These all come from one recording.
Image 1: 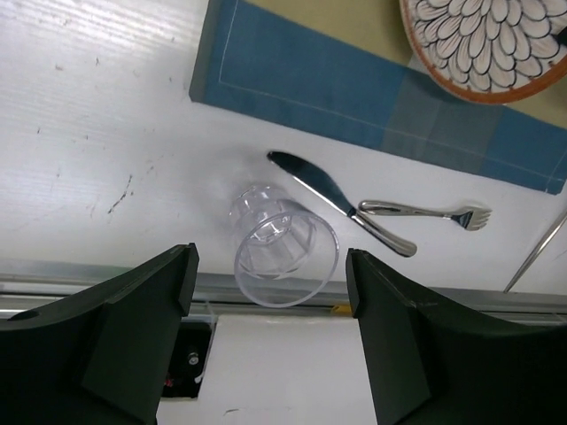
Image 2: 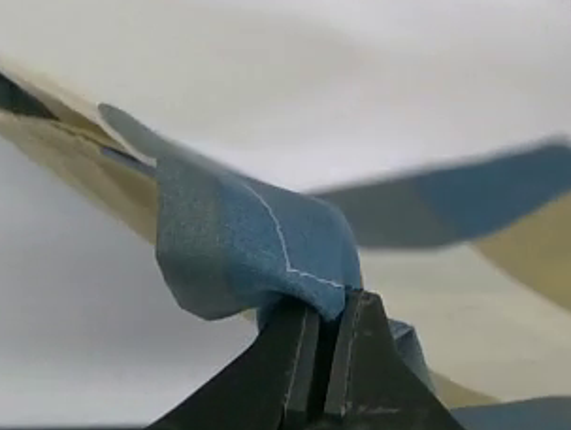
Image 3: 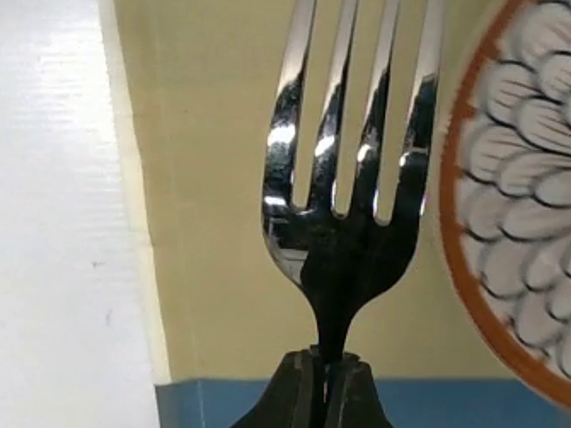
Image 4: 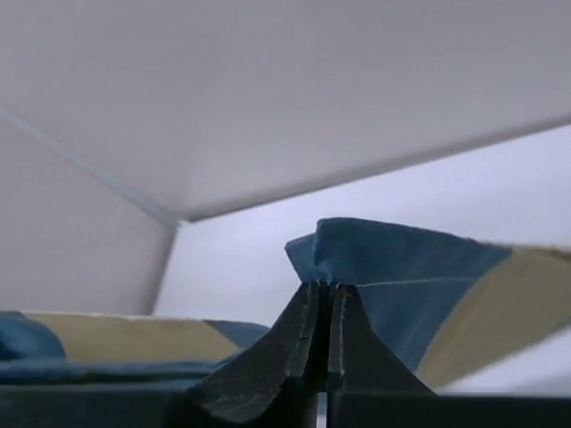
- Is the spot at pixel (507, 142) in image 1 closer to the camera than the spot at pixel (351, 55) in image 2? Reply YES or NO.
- YES
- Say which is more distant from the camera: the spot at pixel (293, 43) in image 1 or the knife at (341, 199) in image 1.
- the knife at (341, 199) in image 1
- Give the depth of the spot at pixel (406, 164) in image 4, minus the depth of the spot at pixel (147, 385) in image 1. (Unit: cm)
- 69.5 centimeters
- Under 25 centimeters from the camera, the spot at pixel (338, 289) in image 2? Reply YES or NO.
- YES
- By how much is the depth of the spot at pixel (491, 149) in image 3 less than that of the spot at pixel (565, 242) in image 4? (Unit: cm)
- 33.9 centimeters
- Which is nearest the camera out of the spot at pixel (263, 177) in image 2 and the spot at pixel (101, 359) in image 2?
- the spot at pixel (101, 359) in image 2
